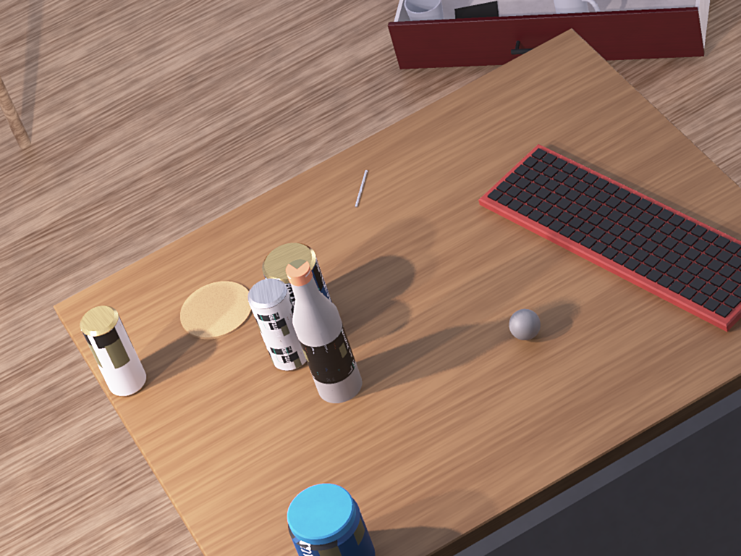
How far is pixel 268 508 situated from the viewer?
2.697 metres

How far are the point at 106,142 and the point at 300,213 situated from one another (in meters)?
1.599

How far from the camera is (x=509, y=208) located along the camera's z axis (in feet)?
9.660

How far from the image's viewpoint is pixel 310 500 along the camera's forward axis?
254.9 centimetres

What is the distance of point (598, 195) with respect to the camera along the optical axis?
9.582 feet

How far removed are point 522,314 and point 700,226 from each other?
10.94 inches

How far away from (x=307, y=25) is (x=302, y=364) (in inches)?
77.21

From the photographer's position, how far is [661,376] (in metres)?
2.700

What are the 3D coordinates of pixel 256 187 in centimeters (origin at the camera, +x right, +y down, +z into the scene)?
(-23.4, -18.5, 436.4)

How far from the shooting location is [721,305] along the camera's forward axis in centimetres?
273.6

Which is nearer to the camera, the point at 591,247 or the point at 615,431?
the point at 615,431

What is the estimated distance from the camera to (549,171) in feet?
9.753

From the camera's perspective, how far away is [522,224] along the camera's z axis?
293.0cm

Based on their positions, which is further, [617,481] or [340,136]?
[340,136]

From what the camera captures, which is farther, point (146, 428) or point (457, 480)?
point (146, 428)

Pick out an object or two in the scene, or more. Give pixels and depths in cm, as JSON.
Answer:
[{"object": "ball", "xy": [524, 324], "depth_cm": 276.3}, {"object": "keyboard", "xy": [624, 233], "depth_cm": 286.1}]

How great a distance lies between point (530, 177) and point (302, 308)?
463mm

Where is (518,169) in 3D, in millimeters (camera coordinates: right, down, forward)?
(208, -152, 2989)
